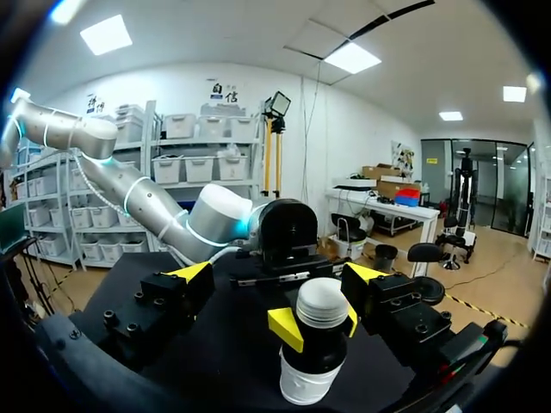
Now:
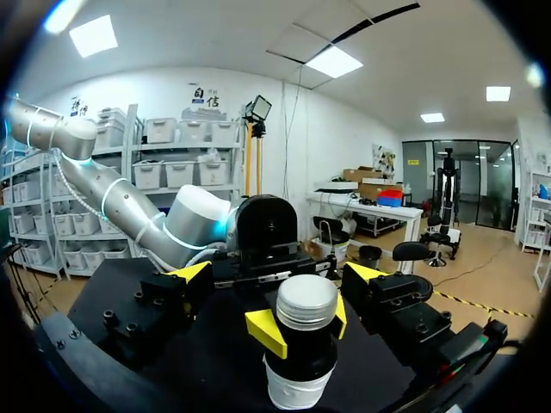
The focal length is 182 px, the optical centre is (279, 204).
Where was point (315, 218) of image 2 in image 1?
[333, 215]
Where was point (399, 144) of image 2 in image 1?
[418, 142]
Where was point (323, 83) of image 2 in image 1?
[342, 79]
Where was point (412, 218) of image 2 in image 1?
[429, 219]
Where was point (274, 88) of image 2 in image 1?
[293, 83]
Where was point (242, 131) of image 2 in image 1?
[261, 126]
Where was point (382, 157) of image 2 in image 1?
[401, 155]
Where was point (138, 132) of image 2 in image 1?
[156, 128]
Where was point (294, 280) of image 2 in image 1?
[313, 282]
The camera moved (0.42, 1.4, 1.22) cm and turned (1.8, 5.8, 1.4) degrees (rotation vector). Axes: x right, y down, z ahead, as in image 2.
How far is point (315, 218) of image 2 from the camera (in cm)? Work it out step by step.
Match in image 1: (333, 215)
Lens distortion: small
Without the rotation = (333, 215) rotated by (-1.8, -5.8, -1.4) degrees = (314, 219)
Parallax in x = 314 − 315 = -1 px, too small to triangulate
Depth ≈ 168.8 cm
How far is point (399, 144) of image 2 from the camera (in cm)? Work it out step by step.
Match in image 1: (418, 142)
Lens distortion: too large to triangulate
Depth ≈ 428.6 cm
